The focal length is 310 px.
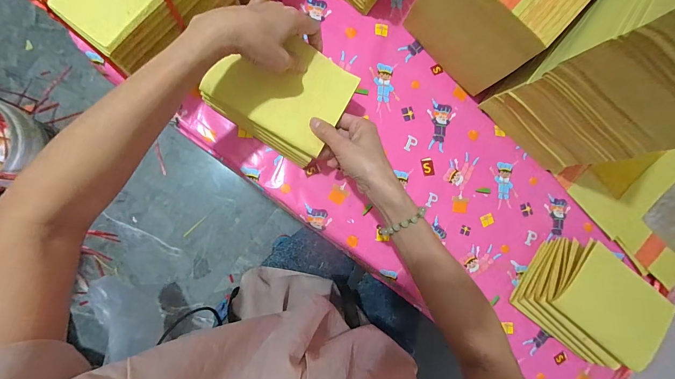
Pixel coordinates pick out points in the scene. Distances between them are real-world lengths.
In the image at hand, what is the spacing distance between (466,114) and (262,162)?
1.072 feet

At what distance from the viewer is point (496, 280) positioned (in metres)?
0.479

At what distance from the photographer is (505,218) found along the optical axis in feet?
1.607

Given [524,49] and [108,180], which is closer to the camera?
[108,180]

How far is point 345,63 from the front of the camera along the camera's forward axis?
1.520ft

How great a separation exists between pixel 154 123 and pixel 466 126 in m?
0.430

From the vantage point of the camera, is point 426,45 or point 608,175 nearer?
point 426,45

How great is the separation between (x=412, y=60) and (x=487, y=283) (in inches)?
14.48

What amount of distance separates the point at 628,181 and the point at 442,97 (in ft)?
1.156

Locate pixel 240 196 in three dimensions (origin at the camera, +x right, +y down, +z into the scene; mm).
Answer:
(-359, 25, 1139)

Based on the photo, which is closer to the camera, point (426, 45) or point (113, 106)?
point (113, 106)

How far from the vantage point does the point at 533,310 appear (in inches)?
17.80

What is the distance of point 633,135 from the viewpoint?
0.357 metres

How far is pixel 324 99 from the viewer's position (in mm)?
384

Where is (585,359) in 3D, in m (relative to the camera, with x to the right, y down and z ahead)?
(0.379, 0.261, 0.471)

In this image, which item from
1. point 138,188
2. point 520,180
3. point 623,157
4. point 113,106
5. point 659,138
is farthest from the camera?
point 138,188

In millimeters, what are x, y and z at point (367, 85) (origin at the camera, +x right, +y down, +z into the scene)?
(46, -159, 471)

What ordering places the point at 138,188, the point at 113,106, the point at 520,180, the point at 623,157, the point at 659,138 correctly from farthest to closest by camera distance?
the point at 138,188 > the point at 520,180 > the point at 623,157 > the point at 659,138 > the point at 113,106

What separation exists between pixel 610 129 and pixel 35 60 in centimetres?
151.5

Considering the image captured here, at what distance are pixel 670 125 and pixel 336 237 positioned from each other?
1.296ft

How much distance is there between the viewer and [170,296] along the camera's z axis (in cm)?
107.7

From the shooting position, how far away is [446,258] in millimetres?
326

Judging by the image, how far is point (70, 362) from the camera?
0.205 m
